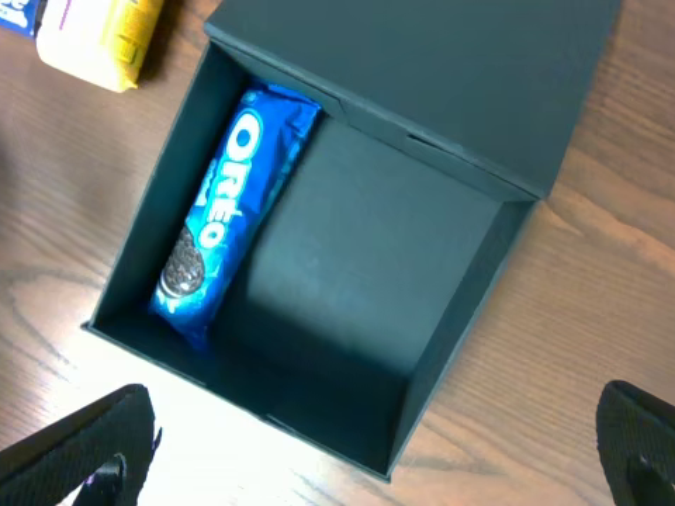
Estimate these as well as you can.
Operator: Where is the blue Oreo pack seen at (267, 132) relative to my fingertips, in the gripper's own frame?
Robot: left: 6.4 centimetres; up: 2.0 centimetres; forward: 21.5 centimetres
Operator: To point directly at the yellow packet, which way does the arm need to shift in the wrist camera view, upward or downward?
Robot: up
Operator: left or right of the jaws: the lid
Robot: right
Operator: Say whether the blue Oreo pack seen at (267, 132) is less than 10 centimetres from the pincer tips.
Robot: no
